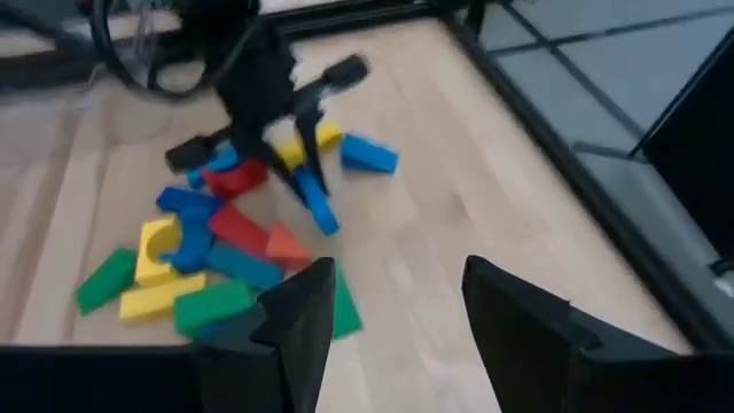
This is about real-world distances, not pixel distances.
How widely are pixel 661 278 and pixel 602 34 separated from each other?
7.541 feet

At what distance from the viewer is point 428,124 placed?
1.487 feet

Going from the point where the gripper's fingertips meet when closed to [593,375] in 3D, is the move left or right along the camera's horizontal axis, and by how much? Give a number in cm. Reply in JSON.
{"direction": "right", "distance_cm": 2.3}

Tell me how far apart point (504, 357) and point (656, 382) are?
0.039m

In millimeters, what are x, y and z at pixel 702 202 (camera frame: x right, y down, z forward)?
(1106, -20, 1225)

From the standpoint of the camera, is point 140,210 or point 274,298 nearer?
point 274,298

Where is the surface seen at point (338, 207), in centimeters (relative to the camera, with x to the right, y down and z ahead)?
(-3.2, -0.1, 38.4)

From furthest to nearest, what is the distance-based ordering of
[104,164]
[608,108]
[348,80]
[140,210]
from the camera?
[608,108] > [104,164] > [140,210] > [348,80]

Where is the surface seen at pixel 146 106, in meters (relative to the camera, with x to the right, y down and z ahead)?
(-0.303, -0.138, 0.498)

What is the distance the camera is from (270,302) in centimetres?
7.4

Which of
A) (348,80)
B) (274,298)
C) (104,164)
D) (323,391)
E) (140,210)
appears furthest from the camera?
(104,164)

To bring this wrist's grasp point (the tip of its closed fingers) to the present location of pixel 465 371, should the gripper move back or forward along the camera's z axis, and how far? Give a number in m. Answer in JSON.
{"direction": "forward", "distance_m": 0.176}

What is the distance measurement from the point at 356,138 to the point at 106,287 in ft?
0.906

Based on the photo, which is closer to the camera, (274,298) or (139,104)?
(274,298)

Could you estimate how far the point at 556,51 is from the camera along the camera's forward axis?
6.517 feet

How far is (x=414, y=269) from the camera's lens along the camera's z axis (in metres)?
0.339

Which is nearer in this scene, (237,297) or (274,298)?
(274,298)

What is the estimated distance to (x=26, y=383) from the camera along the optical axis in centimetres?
3.4

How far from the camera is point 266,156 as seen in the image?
311 millimetres

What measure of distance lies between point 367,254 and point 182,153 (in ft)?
0.588

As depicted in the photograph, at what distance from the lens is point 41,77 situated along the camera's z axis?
1.739 feet

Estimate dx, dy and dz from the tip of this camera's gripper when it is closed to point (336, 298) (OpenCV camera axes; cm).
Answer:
(-3.9, 5.7, 20.2)

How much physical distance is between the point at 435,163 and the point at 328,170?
0.390 ft

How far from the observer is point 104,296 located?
32.6 centimetres

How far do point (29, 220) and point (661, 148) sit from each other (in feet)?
5.772

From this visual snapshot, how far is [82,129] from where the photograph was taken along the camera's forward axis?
0.476 m

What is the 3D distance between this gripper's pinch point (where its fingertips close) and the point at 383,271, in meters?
0.233
